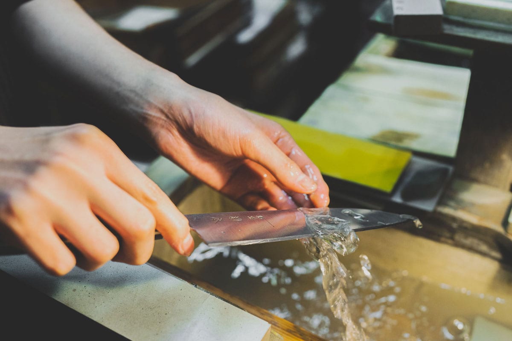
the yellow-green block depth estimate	22.6 inches
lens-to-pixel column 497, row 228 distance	20.2 inches
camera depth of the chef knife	16.2 inches
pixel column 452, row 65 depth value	29.0 inches
